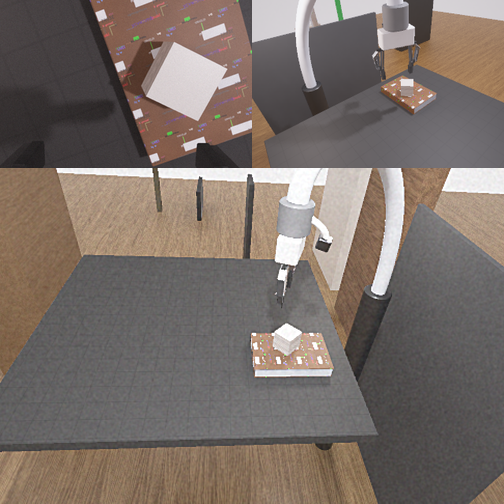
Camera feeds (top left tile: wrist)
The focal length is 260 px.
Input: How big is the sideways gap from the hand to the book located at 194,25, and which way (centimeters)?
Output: right: 7.0 cm
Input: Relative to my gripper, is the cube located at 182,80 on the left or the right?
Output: right
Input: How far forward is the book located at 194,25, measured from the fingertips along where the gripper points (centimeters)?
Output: 11.3 cm
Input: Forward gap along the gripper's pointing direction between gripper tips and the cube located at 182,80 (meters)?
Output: 0.064 m
